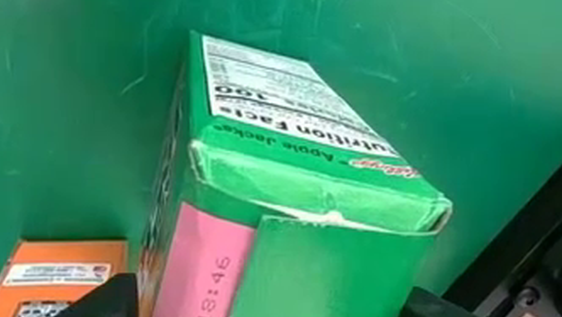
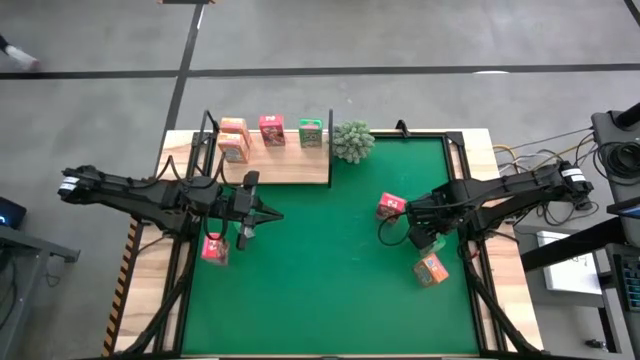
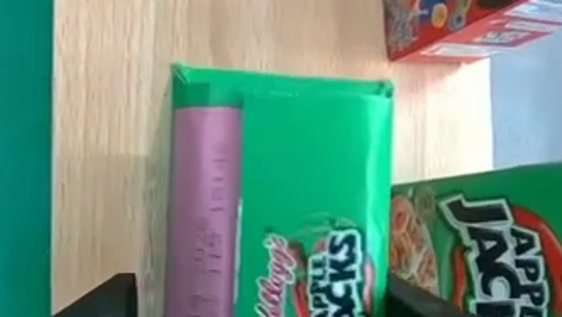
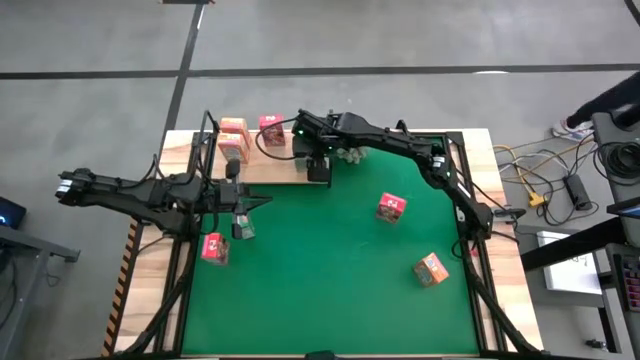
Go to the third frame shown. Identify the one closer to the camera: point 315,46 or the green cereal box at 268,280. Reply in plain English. The green cereal box at 268,280.
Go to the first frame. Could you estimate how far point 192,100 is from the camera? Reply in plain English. Maybe 101 millimetres.
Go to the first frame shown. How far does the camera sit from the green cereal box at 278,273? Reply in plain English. 80 millimetres.
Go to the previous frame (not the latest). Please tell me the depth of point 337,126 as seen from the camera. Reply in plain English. Around 91 millimetres.
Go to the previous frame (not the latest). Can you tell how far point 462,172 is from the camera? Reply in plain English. Roughly 260 millimetres.
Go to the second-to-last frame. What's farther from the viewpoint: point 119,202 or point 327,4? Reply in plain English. Point 327,4, by depth.
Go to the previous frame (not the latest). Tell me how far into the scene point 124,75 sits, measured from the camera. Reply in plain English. It's about 206 millimetres away.
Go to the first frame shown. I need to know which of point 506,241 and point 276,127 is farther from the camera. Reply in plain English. Point 506,241 sits farther back.
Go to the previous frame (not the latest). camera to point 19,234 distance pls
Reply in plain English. Depth: 224 millimetres.
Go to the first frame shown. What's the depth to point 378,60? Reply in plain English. The depth is 202 millimetres.
